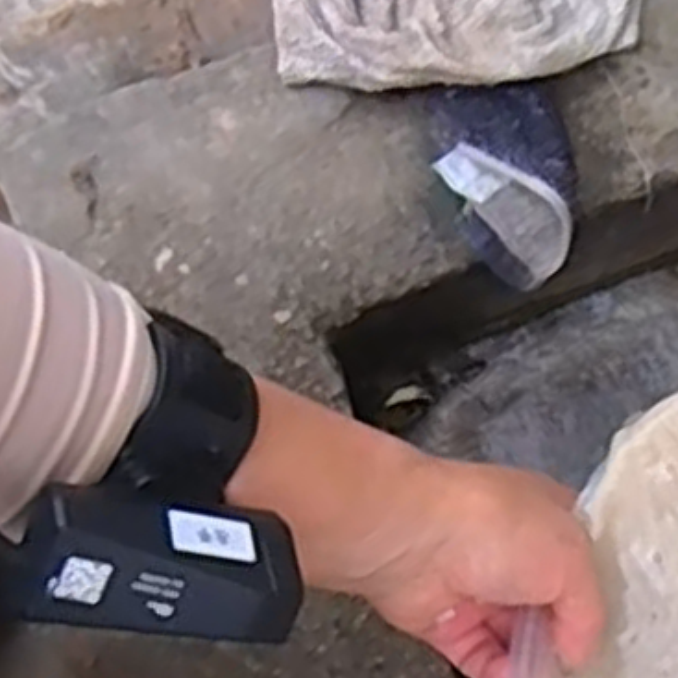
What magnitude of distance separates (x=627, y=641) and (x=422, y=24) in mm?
287

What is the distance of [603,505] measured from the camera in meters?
0.446

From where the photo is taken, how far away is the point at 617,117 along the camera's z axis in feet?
1.848

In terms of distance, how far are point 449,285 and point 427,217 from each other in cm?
4.3

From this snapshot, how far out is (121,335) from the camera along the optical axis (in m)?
0.332

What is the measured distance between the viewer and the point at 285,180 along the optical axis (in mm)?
583

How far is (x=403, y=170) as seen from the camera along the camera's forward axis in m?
0.577

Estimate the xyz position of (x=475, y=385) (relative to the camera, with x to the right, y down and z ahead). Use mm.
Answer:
(79, 26, 685)

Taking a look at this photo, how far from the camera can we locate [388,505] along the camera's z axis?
38.0cm

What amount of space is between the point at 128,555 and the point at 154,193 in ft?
1.046

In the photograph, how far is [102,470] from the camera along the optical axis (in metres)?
0.327

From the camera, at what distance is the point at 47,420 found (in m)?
0.315

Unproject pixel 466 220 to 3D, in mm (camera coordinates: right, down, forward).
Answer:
(61, -56, 564)

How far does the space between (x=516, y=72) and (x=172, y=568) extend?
31.9 cm

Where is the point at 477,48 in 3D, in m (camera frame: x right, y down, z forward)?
(0.064, -0.134, 0.544)

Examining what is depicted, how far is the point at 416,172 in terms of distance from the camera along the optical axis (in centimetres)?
57.7
